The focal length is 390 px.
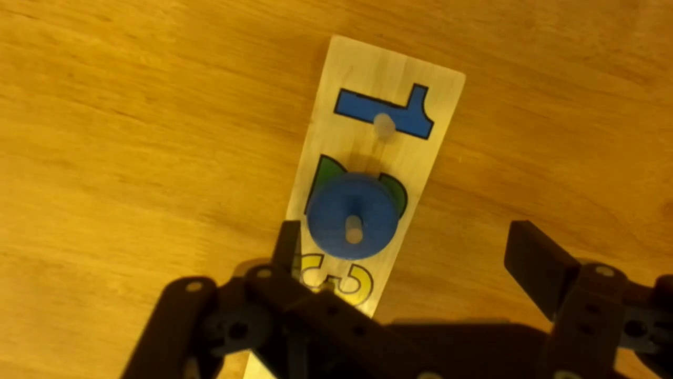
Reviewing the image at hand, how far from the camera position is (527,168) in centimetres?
17.2

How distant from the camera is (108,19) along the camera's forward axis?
148 mm

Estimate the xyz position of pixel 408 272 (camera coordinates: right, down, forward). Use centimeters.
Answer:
(3.5, 4.1, 19.3)

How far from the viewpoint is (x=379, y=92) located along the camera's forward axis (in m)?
0.157

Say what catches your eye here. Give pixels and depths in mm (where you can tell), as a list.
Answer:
- bare peg (384, 126): 162 mm
- blue ring (336, 205)
- wooden stand (368, 58): 152 mm

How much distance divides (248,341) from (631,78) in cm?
17.6

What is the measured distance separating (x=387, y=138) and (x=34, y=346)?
0.723ft

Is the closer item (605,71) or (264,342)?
(264,342)

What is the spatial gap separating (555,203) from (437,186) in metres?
0.056

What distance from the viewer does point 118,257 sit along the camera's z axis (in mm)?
189

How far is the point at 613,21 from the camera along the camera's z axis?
148mm

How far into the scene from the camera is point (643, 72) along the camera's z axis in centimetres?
15.6

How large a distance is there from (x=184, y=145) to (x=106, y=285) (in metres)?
0.089

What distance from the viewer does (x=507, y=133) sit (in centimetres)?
16.6

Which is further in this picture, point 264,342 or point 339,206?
point 339,206

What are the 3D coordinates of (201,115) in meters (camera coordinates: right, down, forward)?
(-0.057, -0.032, 0.162)

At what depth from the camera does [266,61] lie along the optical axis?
15.4 centimetres

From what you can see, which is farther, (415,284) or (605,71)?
(415,284)
